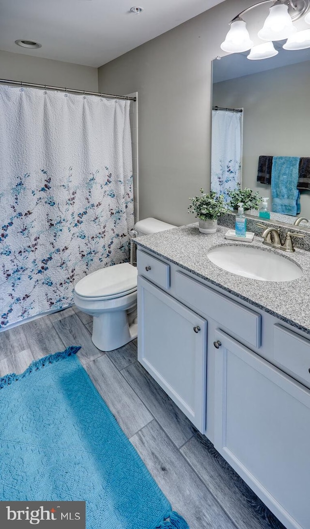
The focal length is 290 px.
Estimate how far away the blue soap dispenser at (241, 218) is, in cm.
153.0
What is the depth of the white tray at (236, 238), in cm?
152.9
